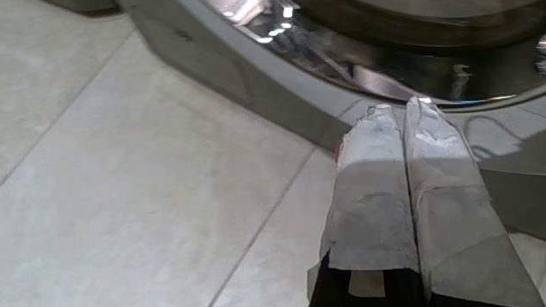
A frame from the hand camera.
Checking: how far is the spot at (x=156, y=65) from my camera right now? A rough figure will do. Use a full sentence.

The spot at (x=156, y=65) lies at roughly 83 cm from the camera.

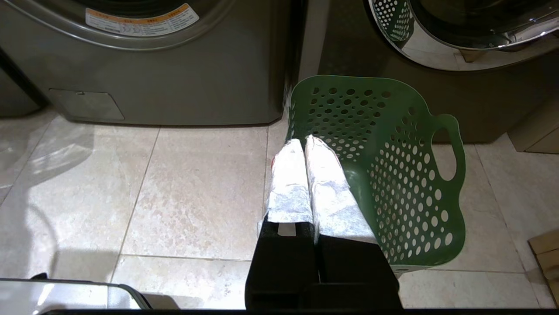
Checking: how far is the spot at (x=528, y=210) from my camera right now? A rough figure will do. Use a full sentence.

The spot at (x=528, y=210) lies at roughly 79 cm from the camera.

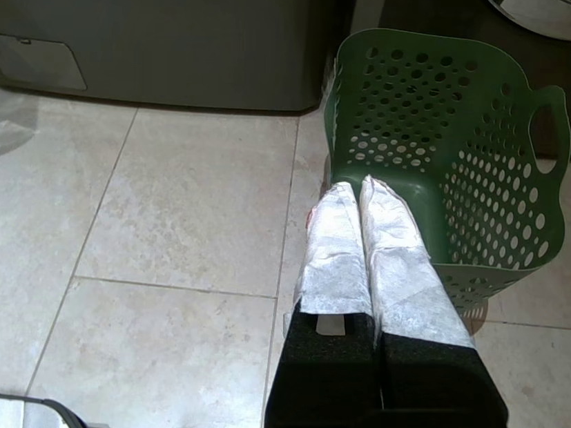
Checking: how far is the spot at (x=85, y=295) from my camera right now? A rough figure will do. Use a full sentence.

The spot at (x=85, y=295) lies at roughly 73 cm from the camera.

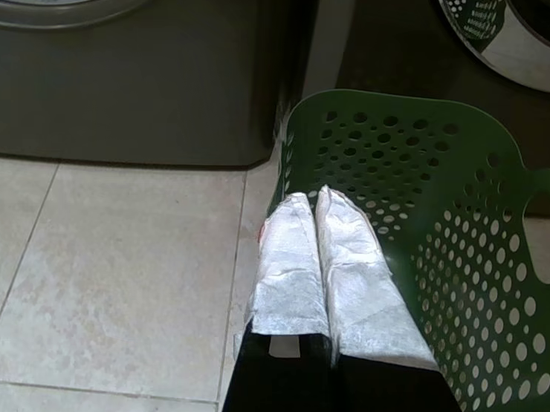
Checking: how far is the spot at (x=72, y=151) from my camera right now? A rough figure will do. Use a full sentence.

The spot at (x=72, y=151) lies at roughly 82 cm from the camera.

